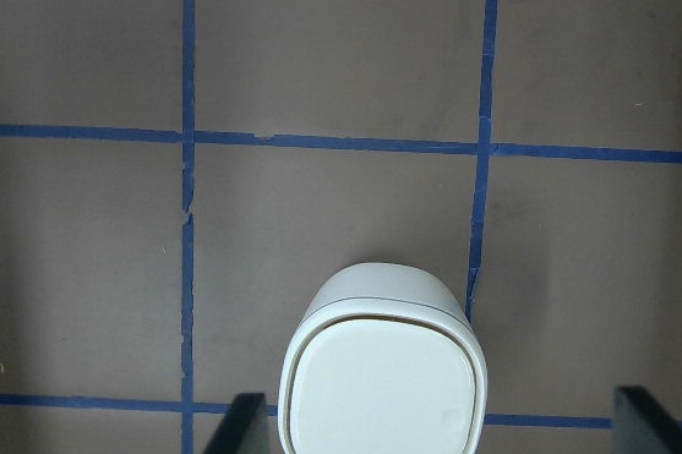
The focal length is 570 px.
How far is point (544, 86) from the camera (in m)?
0.458
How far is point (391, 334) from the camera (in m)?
0.345
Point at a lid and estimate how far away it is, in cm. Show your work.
Pixel: (382, 399)
Edge pixels: (288, 404), (474, 404)
Span in the image = 474 − 288 = 186 px
Real span ≈ 11.5 cm
Distance = focal length × real span ÷ span in the image = 570 × 11.5 ÷ 186 = 35.2 cm
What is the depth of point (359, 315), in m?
0.349
